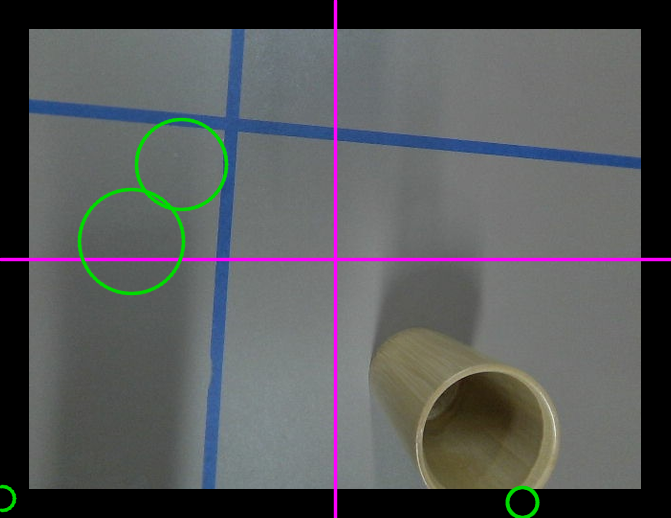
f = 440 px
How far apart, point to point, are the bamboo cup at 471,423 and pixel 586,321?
about 5.6 in
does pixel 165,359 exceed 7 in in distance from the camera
yes
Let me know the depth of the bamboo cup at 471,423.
about 13.0 in
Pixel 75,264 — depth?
about 13.0 in
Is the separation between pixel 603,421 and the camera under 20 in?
yes
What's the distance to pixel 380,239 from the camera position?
about 14.1 in
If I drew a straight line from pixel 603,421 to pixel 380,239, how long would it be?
about 10.0 in
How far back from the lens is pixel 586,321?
about 15.0 in
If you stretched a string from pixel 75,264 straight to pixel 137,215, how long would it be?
about 2.3 in
